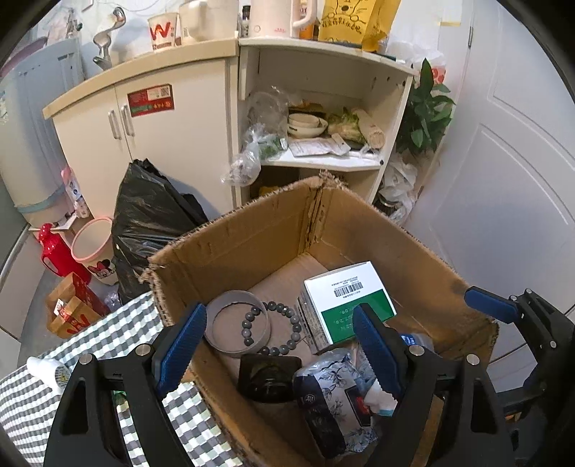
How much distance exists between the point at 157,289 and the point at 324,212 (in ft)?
0.710

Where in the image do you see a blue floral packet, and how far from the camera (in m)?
[331, 391], 0.176 m

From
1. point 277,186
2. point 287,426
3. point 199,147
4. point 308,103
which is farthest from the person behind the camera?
point 277,186

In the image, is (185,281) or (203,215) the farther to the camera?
(203,215)

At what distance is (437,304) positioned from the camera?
20.3 centimetres

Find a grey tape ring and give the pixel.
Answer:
(237, 323)

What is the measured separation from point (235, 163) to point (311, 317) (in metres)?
0.500

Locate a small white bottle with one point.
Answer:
[47,370]

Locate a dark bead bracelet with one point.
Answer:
(283, 323)

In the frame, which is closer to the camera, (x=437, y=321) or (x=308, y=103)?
(x=437, y=321)

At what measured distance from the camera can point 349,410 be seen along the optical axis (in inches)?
6.36

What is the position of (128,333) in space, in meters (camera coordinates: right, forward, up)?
(-0.185, 0.210, -0.106)

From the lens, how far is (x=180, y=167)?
59.8cm

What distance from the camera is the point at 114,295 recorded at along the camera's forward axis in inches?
29.17

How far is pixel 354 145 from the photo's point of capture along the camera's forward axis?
66.6 cm

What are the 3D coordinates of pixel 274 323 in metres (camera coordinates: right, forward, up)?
(-0.006, 0.283, -0.102)

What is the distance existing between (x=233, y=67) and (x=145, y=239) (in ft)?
1.797

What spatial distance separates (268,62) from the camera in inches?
25.58

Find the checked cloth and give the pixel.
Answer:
(32, 406)

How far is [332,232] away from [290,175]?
768 mm

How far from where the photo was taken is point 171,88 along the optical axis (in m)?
0.408

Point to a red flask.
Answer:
(58,255)

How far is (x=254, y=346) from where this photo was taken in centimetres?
23.8
